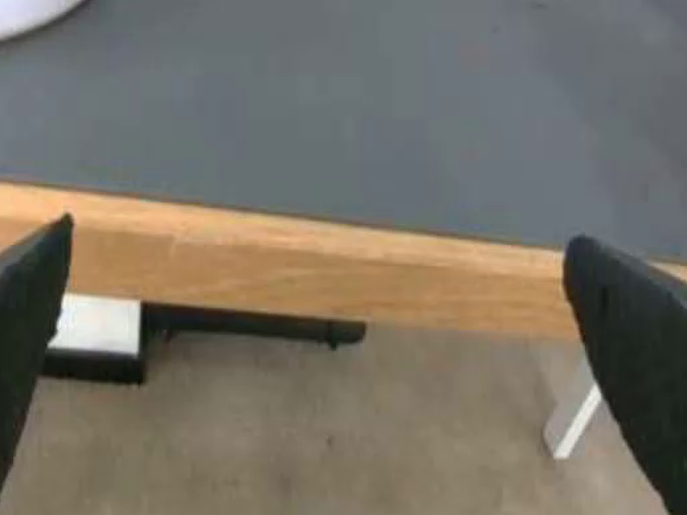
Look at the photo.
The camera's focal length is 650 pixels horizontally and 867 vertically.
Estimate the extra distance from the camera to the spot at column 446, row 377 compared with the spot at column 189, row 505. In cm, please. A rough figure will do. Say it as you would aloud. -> Thirty-four centimetres.
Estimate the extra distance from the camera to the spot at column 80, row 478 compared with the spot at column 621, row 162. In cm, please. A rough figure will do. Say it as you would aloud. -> Seventy centimetres.
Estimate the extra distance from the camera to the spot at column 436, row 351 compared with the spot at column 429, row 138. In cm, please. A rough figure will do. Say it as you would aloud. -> One hundred thirteen centimetres.
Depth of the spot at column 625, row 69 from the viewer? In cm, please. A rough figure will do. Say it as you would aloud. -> Thirty-seven centimetres.
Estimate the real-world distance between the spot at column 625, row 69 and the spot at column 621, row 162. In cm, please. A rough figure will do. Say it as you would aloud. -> Ten centimetres.
